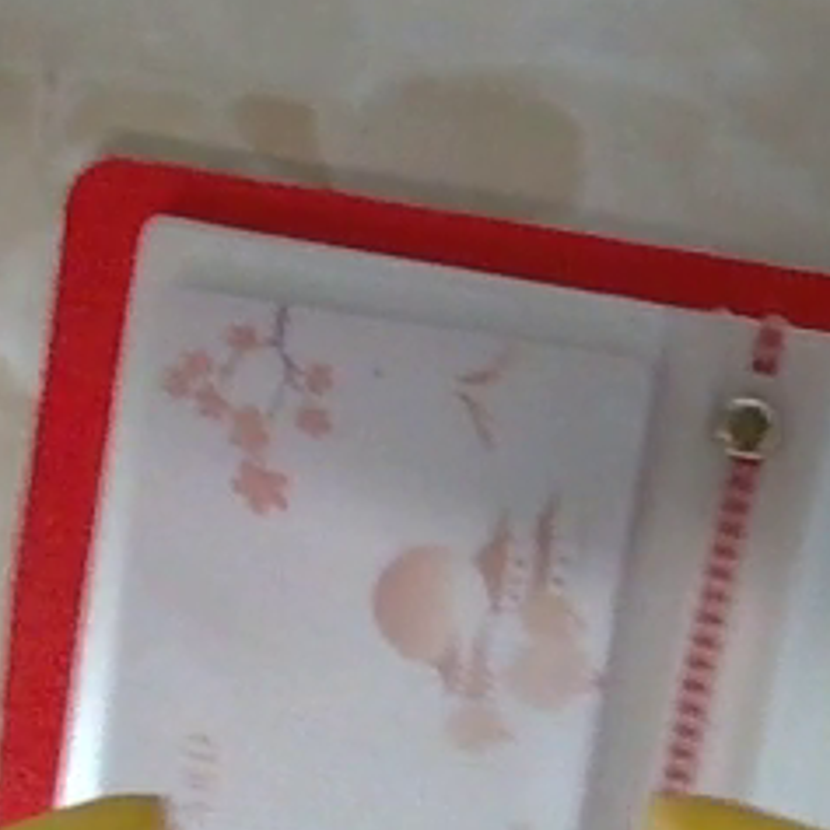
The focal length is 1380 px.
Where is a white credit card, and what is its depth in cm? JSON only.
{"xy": [358, 583], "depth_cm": 14.7}
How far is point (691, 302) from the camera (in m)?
0.143
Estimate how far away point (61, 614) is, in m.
0.164
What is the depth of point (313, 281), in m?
0.146
